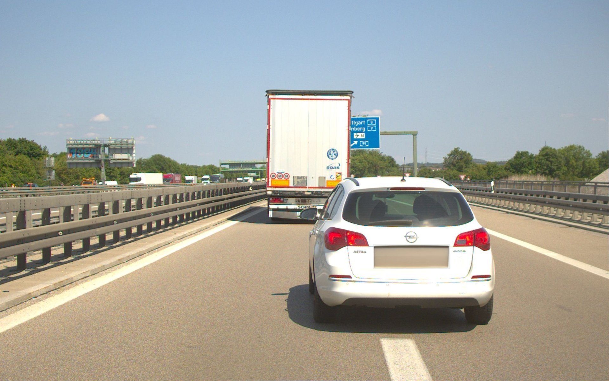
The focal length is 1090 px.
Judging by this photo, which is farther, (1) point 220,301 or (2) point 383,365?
(1) point 220,301

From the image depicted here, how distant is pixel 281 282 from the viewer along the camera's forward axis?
49.5 ft

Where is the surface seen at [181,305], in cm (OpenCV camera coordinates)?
(-139, 136, 1246)

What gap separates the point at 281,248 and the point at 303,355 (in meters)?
12.6

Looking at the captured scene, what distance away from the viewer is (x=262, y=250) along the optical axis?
21505 mm

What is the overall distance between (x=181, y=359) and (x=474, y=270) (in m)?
2.61

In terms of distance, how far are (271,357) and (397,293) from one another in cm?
123

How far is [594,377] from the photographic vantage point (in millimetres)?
8296

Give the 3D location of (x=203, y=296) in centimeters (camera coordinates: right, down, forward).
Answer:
(-122, 134, 1336)

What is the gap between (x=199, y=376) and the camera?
8.16m

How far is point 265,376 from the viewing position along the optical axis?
27.1 feet

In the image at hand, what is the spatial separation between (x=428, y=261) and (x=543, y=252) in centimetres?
1226

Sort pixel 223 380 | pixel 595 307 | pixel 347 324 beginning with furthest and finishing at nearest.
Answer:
1. pixel 595 307
2. pixel 347 324
3. pixel 223 380

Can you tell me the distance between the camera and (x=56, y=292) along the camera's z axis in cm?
1349

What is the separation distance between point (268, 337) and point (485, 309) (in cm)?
207

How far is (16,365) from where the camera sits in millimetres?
8610

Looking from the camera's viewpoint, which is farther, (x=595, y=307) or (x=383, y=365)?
(x=595, y=307)

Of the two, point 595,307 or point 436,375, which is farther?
point 595,307

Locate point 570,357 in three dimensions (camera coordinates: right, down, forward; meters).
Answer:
(2.26, 1.43, 9.14)

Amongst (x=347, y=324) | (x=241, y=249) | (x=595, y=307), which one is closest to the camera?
(x=347, y=324)

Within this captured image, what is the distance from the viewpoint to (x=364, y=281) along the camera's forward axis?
9418 millimetres

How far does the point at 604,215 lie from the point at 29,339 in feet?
83.4

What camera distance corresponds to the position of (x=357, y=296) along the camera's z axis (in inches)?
368
